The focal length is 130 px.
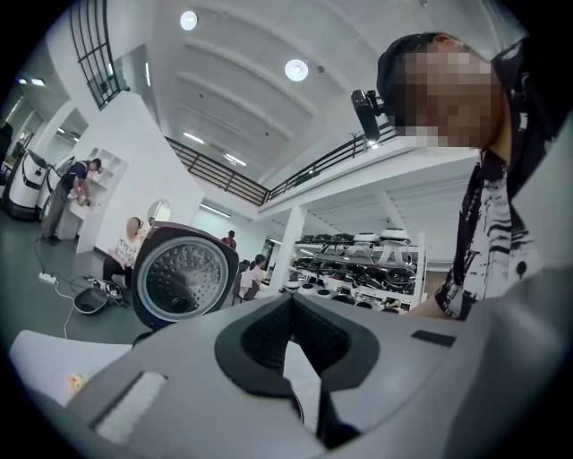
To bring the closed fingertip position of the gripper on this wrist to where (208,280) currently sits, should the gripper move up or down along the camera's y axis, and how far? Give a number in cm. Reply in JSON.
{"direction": "down", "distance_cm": 9.0}

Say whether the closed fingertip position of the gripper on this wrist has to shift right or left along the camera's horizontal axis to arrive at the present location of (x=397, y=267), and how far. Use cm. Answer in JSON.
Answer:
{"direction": "right", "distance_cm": 103.6}

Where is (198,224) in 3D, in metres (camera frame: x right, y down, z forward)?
(-3.425, -0.130, 4.616)

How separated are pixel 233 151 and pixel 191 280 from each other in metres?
8.182

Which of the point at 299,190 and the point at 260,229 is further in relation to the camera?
the point at 260,229

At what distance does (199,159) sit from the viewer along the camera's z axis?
3906mm

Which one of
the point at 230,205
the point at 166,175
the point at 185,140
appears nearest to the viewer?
the point at 166,175

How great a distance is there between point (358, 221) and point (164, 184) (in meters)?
4.523

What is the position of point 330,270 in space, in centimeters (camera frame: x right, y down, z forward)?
(58.8, 58.4, 177.6)

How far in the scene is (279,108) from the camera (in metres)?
4.154

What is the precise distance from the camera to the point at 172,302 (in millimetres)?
245

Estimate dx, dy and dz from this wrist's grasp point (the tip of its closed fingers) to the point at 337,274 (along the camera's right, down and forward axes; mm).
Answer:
(625, 553, 1535)

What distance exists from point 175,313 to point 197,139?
28.158 ft

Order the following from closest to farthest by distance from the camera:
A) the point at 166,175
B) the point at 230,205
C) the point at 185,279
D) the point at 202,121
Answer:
the point at 185,279
the point at 166,175
the point at 230,205
the point at 202,121

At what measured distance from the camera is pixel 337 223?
12.271 ft

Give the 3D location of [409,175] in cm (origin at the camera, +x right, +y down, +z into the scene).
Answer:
(138.0, -60.0, 117.5)

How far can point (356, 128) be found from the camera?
12.312 ft

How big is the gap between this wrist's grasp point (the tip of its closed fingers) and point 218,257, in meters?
0.303

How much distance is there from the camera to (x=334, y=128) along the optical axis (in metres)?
3.580

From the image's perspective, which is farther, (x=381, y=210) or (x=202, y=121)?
(x=202, y=121)

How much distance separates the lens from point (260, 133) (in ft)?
17.382

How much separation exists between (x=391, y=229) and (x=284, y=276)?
1.850 m

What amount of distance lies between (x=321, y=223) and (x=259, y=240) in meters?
3.193

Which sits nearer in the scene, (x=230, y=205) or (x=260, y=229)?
(x=230, y=205)

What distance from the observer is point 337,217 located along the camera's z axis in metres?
3.369

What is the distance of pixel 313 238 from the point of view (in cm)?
220.5

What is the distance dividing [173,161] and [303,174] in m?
3.282
